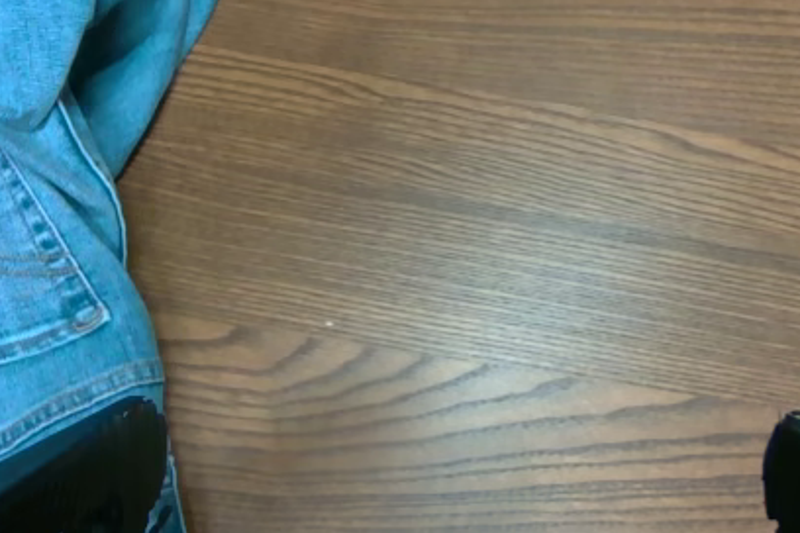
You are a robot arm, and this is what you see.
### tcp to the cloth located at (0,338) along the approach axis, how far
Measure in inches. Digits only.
6

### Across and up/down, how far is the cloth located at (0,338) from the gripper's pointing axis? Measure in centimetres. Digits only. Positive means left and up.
[21, -11]

